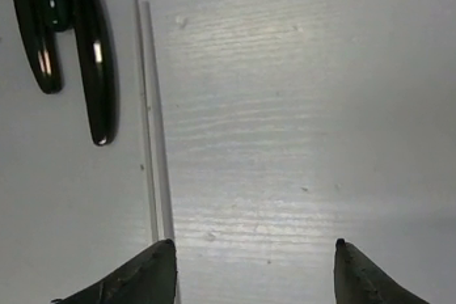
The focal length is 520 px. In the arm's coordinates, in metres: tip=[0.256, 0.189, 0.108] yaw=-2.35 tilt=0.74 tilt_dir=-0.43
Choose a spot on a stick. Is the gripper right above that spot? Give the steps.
Stick: pixel (164, 169)
Where the gripper would land: (325, 193)
Error right in the picture ≈ -0.083 m
Error up in the picture ≈ 0.008 m
Picture right, in the arm's axes = (cos(yaw), sin(yaw)) = (cos(-2.35), sin(-2.35)) = (-0.703, -0.711)
Picture up, in the arm's axes = (-sin(yaw), cos(yaw)) = (0.711, -0.703)
Move = error right × picture right + error up × picture up = -0.083 × (-0.703, -0.711) + 0.008 × (0.711, -0.703) = (0.064, 0.053) m
Goal = tip + move = (0.256, 0.189) + (0.064, 0.053) = (0.320, 0.242) m
Length of the move = √(0.064² + 0.053²) = 0.083 m
Lined up (within 0.02 m)? 0.083 ≥ 0.02, so no
